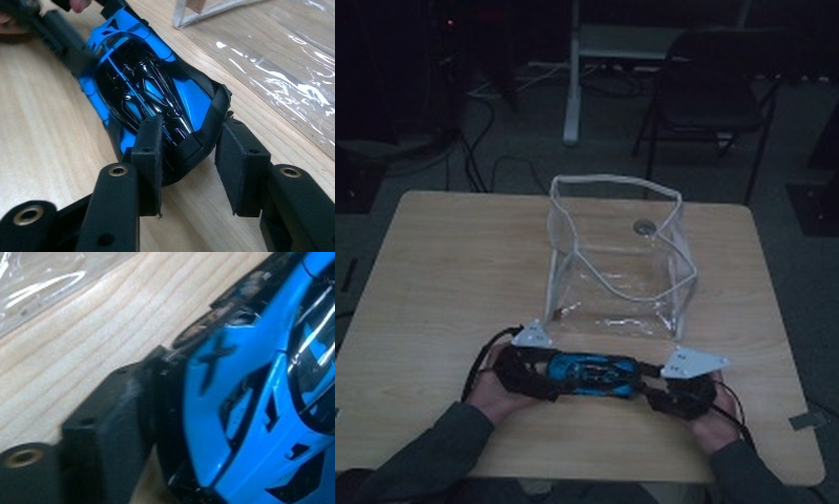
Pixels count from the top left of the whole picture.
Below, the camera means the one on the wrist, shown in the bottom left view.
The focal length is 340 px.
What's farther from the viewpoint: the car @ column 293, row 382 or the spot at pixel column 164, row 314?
The spot at pixel column 164, row 314, by depth.
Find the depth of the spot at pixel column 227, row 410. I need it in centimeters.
Depth: 7.9 cm.
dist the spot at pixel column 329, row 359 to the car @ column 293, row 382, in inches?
It's about 0.5 in.
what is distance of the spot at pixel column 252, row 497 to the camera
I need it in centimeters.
Roughly 7.8 cm.
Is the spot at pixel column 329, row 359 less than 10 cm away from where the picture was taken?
Yep
